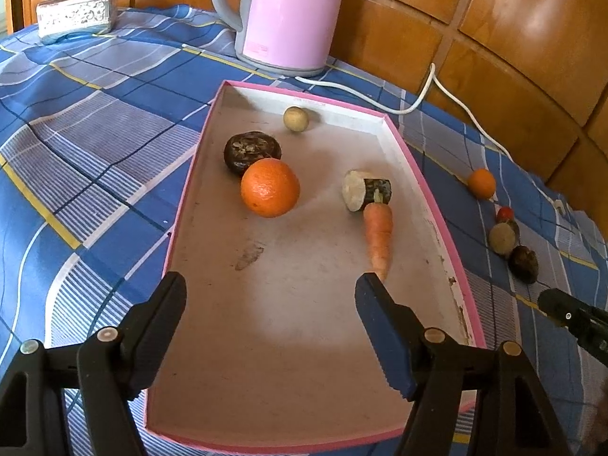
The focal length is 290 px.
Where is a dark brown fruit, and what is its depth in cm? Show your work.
Location: (252, 151)
Edges: (224, 162), (274, 139)
Size in the image = sqrt((274 - 224)^2 + (162 - 139)^2) = 55 px
Physical size ≈ 4.4 cm
Depth = focal length * physical size / size in the image = 290 * 4.4 / 55 = 23.2 cm
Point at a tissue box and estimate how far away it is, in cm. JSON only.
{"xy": [77, 10], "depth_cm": 39.4}
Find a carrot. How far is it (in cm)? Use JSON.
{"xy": [380, 240], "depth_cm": 18.8}
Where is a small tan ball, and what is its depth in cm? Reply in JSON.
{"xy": [296, 119], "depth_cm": 27.5}
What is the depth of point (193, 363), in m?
0.13
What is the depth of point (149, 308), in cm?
8.3
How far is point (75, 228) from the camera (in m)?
0.17
